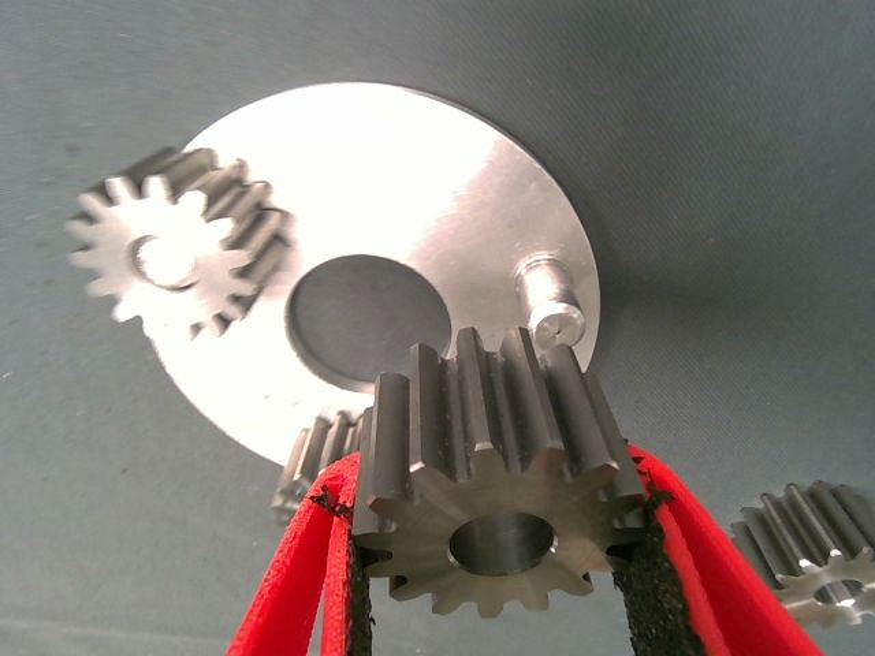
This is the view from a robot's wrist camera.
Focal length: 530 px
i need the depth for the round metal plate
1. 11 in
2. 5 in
2. 5 in

